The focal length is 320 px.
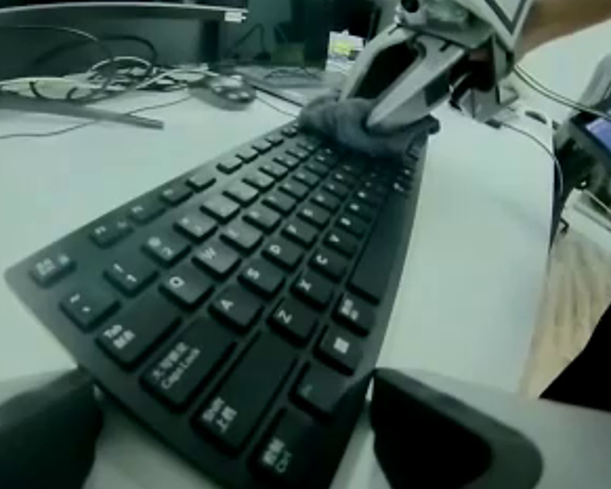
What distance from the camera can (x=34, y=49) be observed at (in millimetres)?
288

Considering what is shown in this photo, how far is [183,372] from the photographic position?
0.281 feet

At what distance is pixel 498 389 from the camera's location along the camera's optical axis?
5.38 inches

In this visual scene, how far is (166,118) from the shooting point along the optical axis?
30.3cm

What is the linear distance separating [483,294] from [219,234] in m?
0.160

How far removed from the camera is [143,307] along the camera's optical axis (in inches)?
3.78

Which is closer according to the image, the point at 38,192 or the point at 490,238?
the point at 38,192

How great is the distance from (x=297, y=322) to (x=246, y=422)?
0.040 m

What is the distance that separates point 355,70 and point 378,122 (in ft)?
0.245

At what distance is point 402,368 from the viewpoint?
0.436 ft

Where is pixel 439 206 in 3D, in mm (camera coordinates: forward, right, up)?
(266, 115, 31)

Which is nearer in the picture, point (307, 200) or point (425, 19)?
point (307, 200)

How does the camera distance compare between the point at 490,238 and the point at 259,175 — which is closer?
the point at 259,175

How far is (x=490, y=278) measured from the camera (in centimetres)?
20.3

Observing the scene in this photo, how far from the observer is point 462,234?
240 millimetres

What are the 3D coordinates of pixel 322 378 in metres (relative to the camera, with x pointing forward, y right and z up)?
(0.102, 0.006, -0.044)

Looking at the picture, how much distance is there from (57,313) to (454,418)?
0.114 metres
